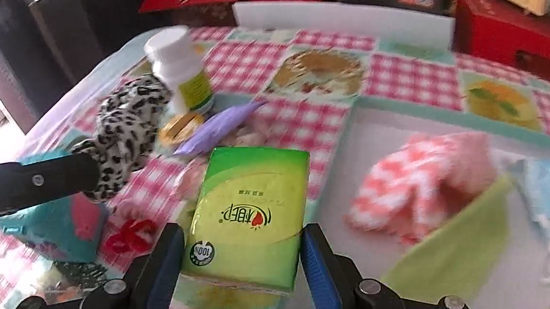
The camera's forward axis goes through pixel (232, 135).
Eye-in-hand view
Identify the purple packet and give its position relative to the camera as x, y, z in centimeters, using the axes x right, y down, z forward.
(-1.8, -2.3, 27.1)

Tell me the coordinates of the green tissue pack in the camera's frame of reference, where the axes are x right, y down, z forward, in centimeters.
(0.5, 2.2, 11.9)

